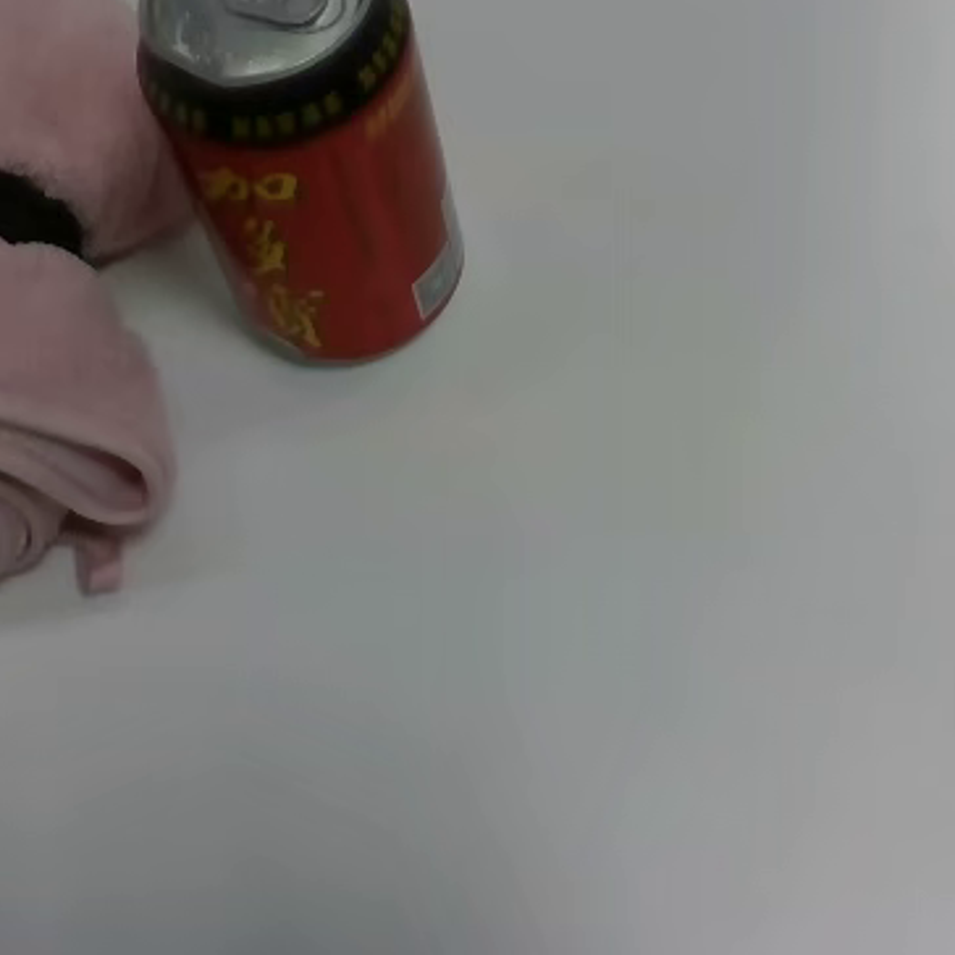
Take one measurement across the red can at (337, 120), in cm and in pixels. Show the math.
True size ≈ 5.3 cm
Endpoints: (192, 186), (424, 81)
Apparent size = sqrt((424 - 192)^2 + (186 - 81)^2) = 255 px
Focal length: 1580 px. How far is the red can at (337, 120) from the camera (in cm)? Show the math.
Distance = focal length * true size / apparent size = 1580 * 5.3 / 255 = 32.8 cm
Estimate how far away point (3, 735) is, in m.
0.360
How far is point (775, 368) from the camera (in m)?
0.391
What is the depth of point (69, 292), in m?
0.345
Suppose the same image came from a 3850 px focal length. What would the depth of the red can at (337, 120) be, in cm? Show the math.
Distance = focal length * true size / apparent size = 3850 * 5.3 / 255 = 80.0 cm
